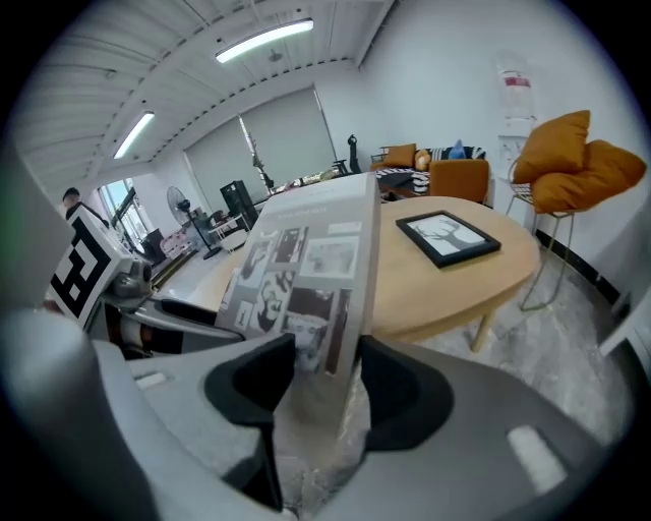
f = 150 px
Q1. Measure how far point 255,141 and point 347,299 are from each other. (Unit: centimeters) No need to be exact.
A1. ~438 cm

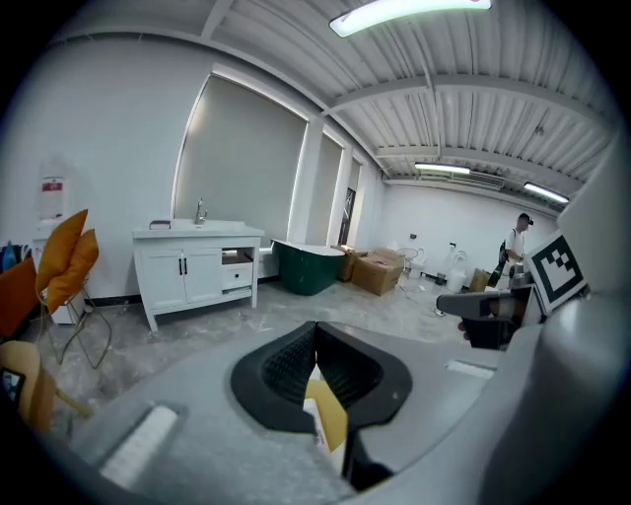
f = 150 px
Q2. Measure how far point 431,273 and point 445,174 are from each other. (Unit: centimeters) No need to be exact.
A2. ~266 cm

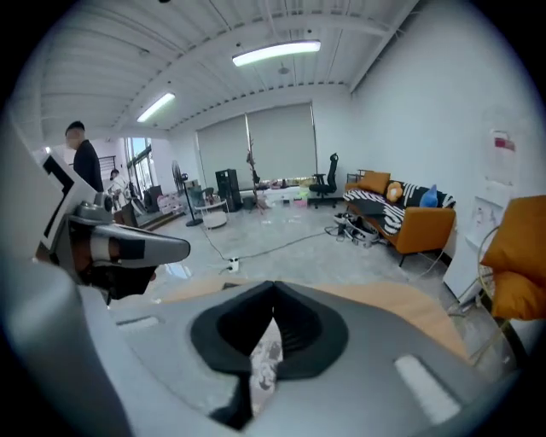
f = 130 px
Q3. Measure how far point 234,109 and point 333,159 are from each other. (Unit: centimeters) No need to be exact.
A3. ~309 cm

